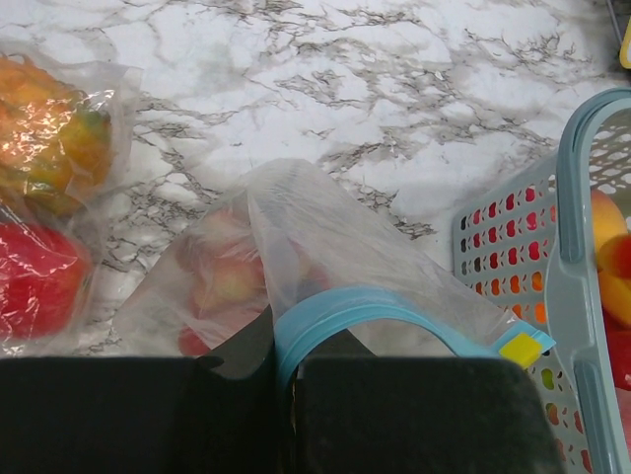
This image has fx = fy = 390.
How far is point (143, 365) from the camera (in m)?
0.033
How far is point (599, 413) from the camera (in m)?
0.210
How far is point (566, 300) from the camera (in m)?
0.232
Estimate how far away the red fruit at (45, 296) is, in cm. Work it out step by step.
Physical span ≈ 6.9 cm
Edges: (45, 227), (45, 335)
Apparent span = 335 − 227 = 108 px
Depth = focal length × physical span / apparent span = 390 × 6.9 / 108 = 24.9 cm
